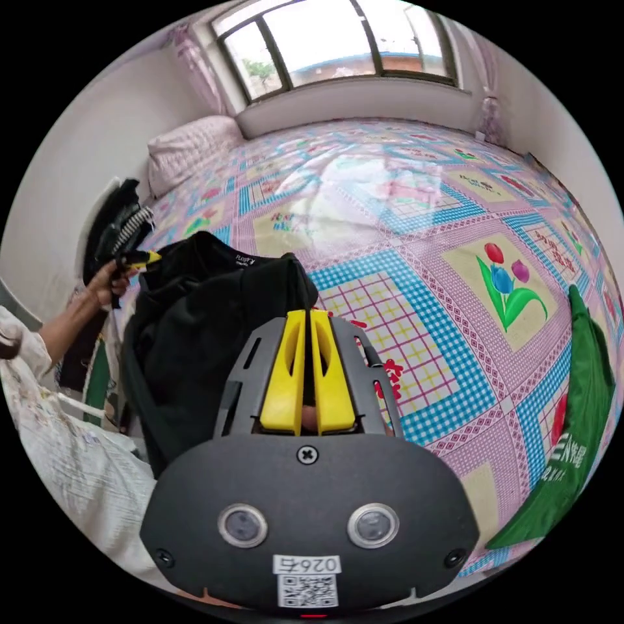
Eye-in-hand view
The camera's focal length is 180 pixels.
The surface at 407,267 — depth, in cm? Tell me briefly.
Somewhere near 33.5 centimeters.

From the camera's point of view, which is nearer: the surface at 374,213 or the surface at 377,174? Tell me briefly.
It looks like the surface at 374,213 is nearer.

Estimate the real-world distance between the surface at 374,213 and the surface at 312,239. (Unit: cm) Tell me briefly.
It comes to 18.5 centimeters.

How far from the camera would you say the surface at 312,239 is, in cm? Tell me briefly.
The camera is 42.8 centimeters from the surface at 312,239.

